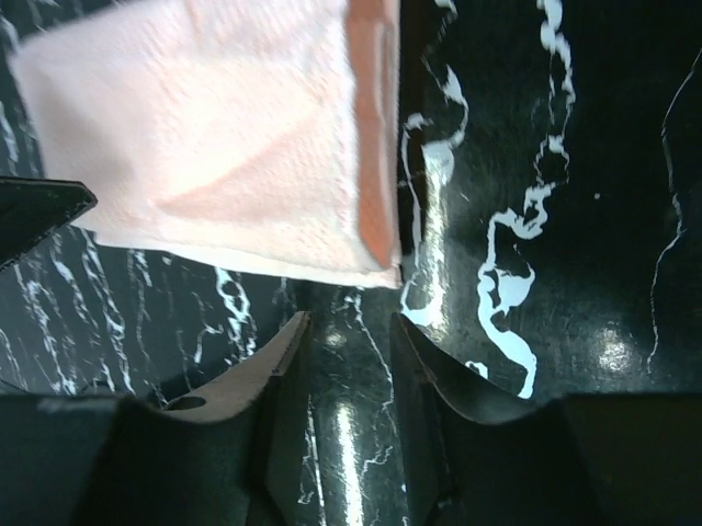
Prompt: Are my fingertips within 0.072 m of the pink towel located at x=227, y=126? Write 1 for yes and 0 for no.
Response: 0

